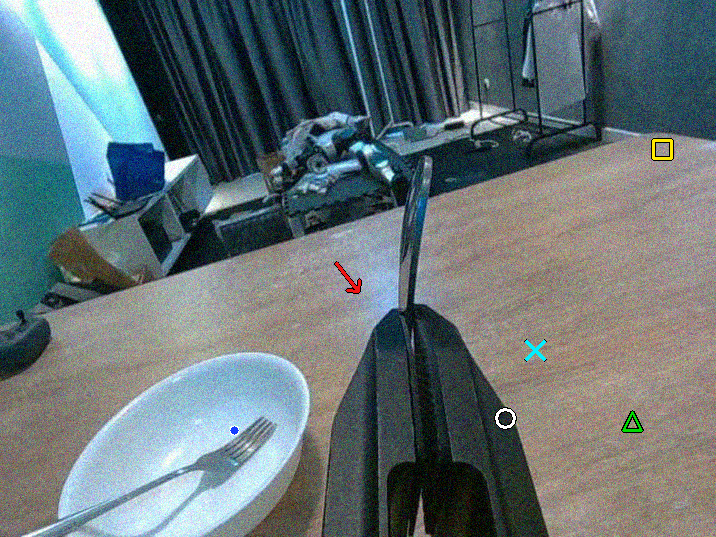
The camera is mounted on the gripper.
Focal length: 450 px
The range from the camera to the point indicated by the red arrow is 48.2 cm.
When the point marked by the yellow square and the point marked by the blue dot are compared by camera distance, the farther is the point marked by the yellow square.
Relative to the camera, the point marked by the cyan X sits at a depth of 33.5 cm.
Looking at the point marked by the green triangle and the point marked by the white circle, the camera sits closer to the point marked by the white circle.
